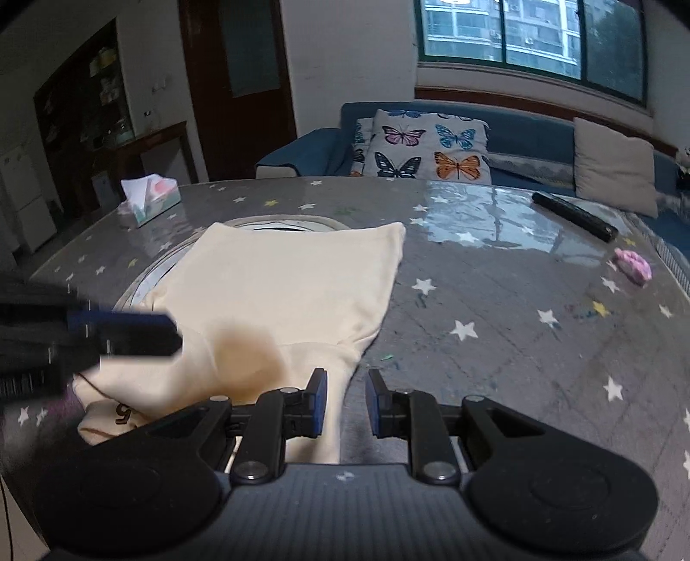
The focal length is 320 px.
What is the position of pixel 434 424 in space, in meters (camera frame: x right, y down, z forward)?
(0.024, 0.033, 0.077)

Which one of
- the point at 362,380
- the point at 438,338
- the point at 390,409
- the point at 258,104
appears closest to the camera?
the point at 390,409

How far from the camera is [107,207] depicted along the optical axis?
309.1 cm

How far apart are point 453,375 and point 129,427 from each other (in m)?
0.25

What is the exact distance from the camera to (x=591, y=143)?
1205 mm

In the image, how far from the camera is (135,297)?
34.8 cm

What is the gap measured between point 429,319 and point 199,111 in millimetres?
2551

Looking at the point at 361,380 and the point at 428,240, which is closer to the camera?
the point at 361,380

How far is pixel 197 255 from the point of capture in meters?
0.39

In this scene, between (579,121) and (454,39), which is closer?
(579,121)

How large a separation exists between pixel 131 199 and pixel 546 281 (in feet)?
2.25

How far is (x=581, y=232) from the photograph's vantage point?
0.38 meters

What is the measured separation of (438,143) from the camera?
1.34 metres

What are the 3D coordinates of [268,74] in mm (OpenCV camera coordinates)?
(-574, -1696, 1942)

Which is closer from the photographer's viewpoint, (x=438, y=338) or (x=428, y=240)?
(x=438, y=338)

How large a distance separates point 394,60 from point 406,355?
1.98m

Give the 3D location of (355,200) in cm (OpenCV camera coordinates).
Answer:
(1.7, -15.6, 49.4)

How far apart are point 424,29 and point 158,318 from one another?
2.75m

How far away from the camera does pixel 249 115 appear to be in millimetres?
2082

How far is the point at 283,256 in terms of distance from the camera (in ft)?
1.21

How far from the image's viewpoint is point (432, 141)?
134.9cm

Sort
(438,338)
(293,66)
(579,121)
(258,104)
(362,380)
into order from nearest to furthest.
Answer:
(362,380)
(438,338)
(579,121)
(293,66)
(258,104)
